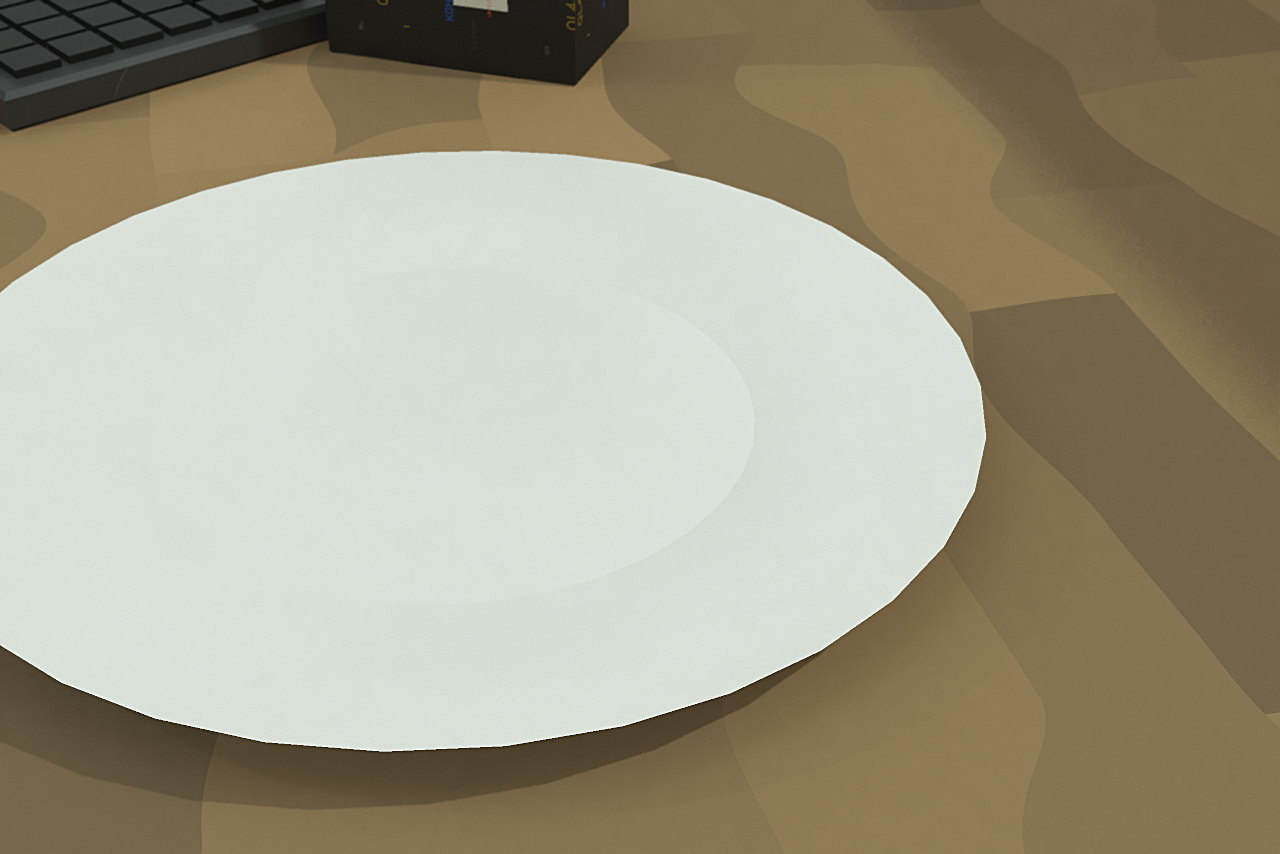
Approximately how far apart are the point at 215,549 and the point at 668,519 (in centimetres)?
10.1

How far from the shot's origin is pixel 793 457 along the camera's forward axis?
0.420 meters

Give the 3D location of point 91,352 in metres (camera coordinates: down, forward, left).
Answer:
(-0.019, 0.451, 0.139)

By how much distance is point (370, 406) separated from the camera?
0.443 meters

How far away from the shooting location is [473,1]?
2.008 feet

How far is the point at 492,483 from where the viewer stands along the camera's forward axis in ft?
1.365

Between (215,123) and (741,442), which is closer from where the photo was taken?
(741,442)

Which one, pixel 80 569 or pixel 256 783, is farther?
pixel 80 569

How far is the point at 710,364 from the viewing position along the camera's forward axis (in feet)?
1.511

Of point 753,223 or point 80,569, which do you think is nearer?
point 80,569

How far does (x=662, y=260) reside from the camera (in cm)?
49.8

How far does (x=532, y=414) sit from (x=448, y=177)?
0.388 ft

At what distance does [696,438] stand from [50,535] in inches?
5.92

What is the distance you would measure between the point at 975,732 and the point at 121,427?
0.706ft

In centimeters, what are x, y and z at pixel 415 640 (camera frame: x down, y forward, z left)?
(4.3, 36.1, 4.6)

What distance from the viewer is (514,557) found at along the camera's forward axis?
1.289 feet

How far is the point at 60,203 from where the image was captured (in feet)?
1.775
